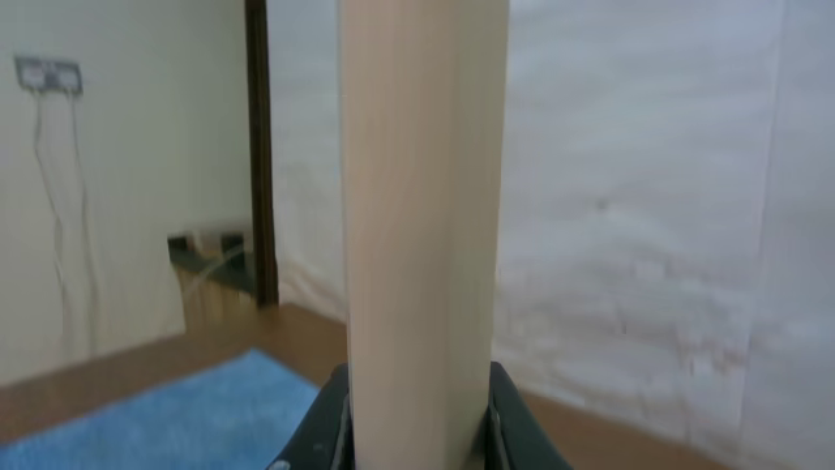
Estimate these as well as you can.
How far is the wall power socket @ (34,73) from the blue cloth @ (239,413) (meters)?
1.369 m
